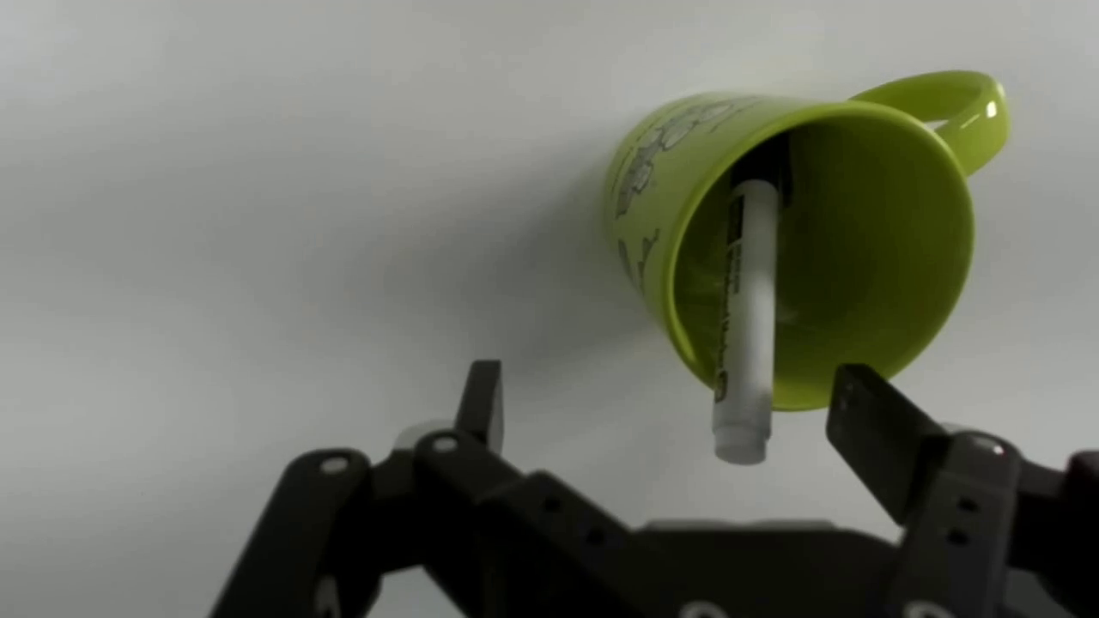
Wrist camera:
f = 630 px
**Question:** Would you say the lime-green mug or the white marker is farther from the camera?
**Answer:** Probably the lime-green mug.

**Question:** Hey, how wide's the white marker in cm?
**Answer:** Around 1.4 cm, I'd say.

